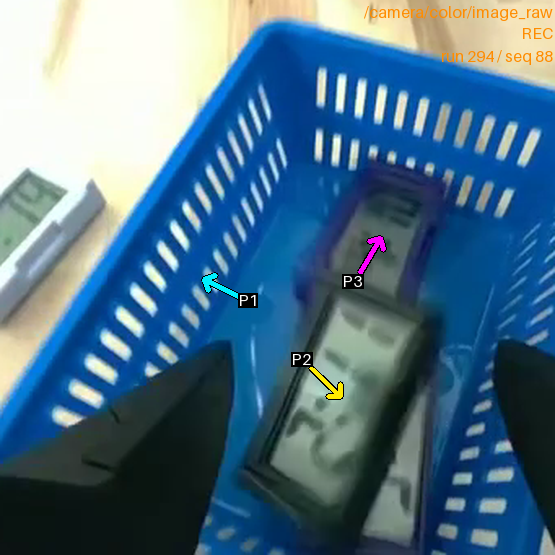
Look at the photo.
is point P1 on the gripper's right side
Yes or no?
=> no
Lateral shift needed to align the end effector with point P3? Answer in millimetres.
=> right: 10 millimeters
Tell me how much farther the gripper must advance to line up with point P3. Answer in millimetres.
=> roughly 75 millimeters
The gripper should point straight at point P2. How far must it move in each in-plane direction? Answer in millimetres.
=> left: 5 millimeters, down: 26 millimeters
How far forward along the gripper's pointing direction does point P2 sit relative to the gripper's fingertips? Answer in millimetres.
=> roughly 26 millimeters
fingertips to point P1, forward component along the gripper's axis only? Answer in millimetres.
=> roughly 62 millimeters
